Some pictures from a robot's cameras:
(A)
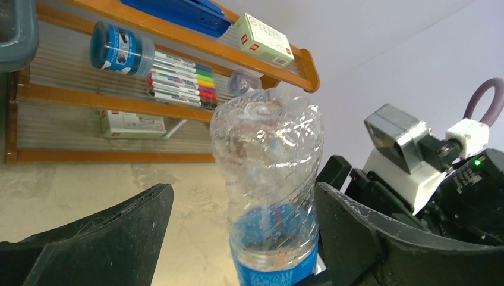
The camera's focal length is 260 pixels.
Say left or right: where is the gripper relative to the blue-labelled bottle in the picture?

right

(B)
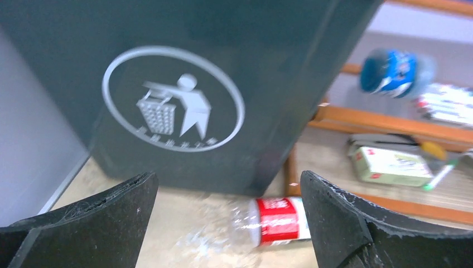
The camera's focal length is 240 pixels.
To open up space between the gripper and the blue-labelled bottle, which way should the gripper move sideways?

left

